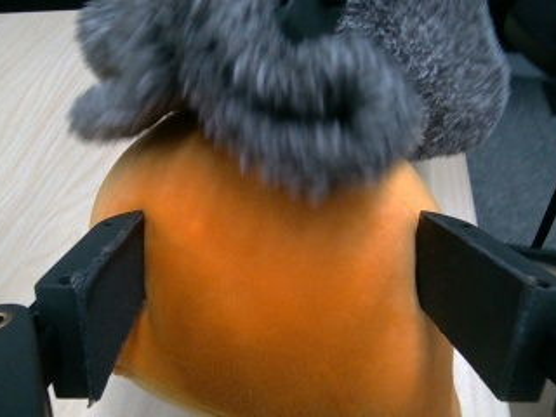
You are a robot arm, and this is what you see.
Q1. Which is nearer to us in this shot, point (x=39, y=228) or point (x=304, y=291)?
A1. Point (x=304, y=291).

Q2. Compute the depth of point (x=143, y=353) in camera coordinates. A rough figure will do.
A2. 92 mm.

Q3. How far does the camera sit from point (x=46, y=259)? A rough figure will do.
A3. 217 mm.

Q4. How far from the camera would you say point (x=188, y=197) is? A rough figure will do.
A4. 87 mm.

Q5. Estimate the real-world distance between point (x=127, y=165) and point (x=304, y=291). A rough figure will do.
A5. 57 mm.

Q6. Which has the lower depth value, point (x=61, y=119) or point (x=127, y=165)?
A6. Point (x=127, y=165).

